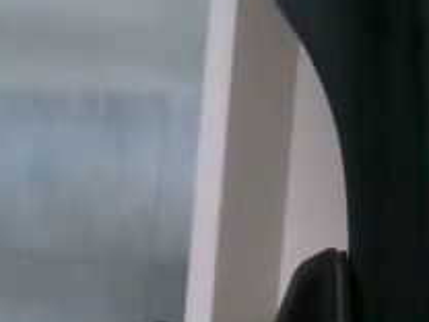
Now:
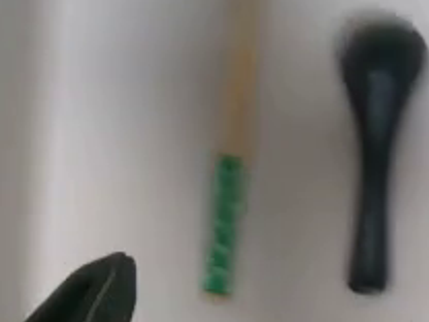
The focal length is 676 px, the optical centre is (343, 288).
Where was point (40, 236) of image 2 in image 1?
[290, 203]
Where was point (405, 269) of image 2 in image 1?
out of view
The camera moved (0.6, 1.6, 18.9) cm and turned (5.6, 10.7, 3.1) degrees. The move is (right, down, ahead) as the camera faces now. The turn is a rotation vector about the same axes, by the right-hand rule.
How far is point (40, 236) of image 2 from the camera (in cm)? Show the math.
Match in image 1: (290, 203)
Lens distortion: small
Without the rotation = (290, 203) rotated by (-5.6, -10.7, -3.1) degrees = (158, 275)
Parallax in x = 158 - 40 = 118 px
Pixels from centre = 158 - 343 = -185 px
Depth = (focal length · move right - pixels from centre · move ahead) / parallax = (676 · 0.6 - (-185) · 18.9) / 118 = (405.6 - (-3496.5)) / 118 = 3902.1 / 118 = 33.1 cm
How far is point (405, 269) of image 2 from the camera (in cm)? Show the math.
Match in image 1: out of view, so can't triangulate
Depth by eye ≈ 33.3 cm
